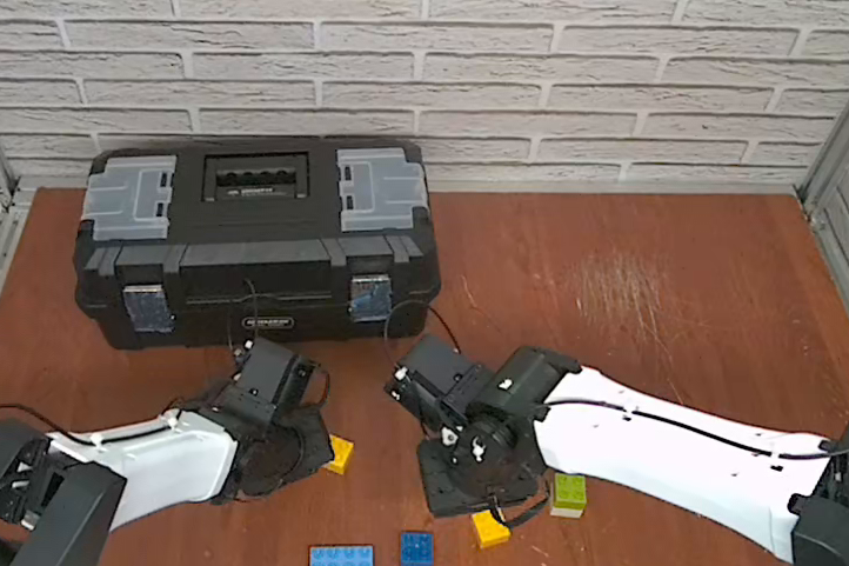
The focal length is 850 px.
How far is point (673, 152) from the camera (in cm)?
122.7
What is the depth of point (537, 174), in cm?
125.7
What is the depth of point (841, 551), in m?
0.450
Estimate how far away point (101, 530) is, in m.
0.492
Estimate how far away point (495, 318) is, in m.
1.091
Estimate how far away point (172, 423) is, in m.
0.632
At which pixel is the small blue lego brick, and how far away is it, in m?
(418, 550), 0.877 m
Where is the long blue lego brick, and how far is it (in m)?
(331, 565), 0.872 m
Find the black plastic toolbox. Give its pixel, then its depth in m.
(179, 242), 0.924 m
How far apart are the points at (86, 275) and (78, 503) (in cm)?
48.1
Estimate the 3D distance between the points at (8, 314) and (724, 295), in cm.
93.2
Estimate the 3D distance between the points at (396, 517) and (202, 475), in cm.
33.2
